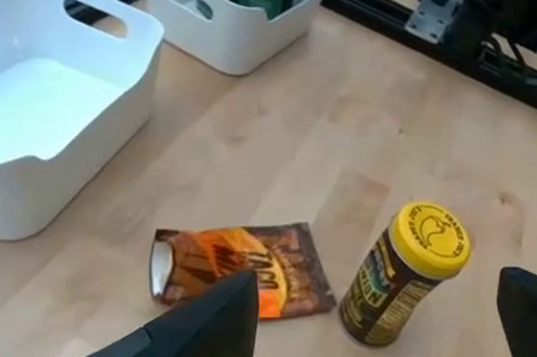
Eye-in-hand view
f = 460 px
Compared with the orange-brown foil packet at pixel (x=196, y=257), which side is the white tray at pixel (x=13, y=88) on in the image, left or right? left
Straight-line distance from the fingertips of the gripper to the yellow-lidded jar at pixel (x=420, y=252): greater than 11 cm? yes
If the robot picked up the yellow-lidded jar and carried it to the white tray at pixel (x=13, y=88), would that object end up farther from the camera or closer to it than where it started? farther
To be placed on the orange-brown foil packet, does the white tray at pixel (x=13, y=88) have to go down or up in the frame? down
